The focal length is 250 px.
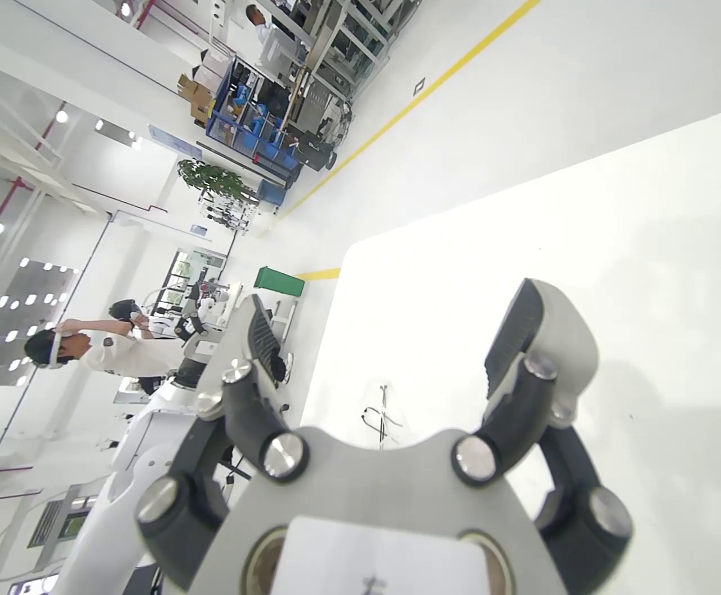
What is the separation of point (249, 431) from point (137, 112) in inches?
221.85

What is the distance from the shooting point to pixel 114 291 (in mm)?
5306

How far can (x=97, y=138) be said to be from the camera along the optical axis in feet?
16.399

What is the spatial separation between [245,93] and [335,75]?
159.5cm

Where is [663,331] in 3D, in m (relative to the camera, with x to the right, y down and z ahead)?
(0.225, 0.043, 0.201)

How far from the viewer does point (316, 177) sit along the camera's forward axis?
12.835 ft

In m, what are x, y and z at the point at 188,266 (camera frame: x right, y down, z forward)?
(-4.413, -0.275, 5.706)

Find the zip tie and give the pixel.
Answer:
(379, 417)

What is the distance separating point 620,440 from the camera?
201mm

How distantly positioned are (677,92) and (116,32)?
6.058 meters

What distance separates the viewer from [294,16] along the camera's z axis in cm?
330.8

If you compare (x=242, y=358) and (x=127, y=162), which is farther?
(x=127, y=162)

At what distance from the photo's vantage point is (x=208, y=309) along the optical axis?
8.602 ft

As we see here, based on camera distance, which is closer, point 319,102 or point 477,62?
point 477,62

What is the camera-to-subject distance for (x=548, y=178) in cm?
32.0

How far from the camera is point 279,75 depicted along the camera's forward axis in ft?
11.264

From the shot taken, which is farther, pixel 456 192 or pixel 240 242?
pixel 240 242

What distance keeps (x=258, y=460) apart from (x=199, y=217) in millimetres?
7364
